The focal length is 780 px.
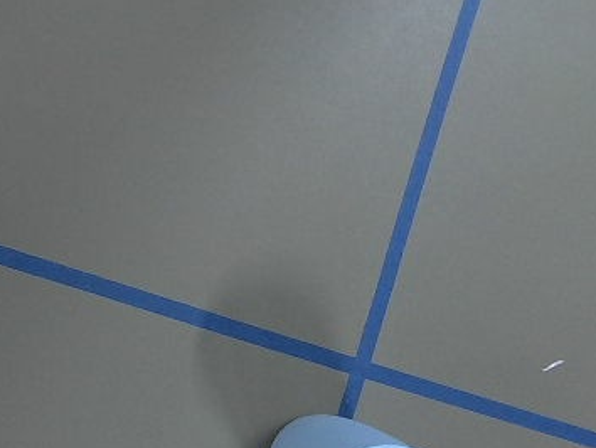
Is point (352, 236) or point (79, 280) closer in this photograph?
point (79, 280)

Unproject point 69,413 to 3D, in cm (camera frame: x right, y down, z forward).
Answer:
(-12.4, 10.3, 41.4)

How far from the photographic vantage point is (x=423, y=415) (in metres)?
0.476

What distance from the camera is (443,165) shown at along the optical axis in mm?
477

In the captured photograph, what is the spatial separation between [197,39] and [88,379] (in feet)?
0.647

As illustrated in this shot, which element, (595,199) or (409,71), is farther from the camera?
(595,199)

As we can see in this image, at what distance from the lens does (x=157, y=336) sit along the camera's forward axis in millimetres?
428

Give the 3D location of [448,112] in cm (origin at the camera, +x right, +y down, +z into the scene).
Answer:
(8.8, -6.6, 47.8)

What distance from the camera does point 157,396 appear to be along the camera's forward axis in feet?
1.405

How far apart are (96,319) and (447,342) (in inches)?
8.18

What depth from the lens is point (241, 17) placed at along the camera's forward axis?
1.445 ft

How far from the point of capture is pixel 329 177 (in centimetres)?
45.7

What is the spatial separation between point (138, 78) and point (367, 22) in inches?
5.39

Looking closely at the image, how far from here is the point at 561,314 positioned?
502mm

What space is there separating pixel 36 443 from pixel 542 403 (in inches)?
11.97

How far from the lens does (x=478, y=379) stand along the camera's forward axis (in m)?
0.486

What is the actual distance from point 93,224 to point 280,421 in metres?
0.155

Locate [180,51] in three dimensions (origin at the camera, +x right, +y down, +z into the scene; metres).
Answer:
(-0.065, -0.095, 0.431)

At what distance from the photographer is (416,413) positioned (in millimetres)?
474

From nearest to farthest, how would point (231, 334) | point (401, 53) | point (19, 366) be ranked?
point (19, 366)
point (231, 334)
point (401, 53)

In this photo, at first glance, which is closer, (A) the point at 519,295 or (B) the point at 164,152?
(B) the point at 164,152

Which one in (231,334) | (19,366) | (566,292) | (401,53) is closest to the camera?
(19,366)

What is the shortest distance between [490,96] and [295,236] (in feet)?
0.480
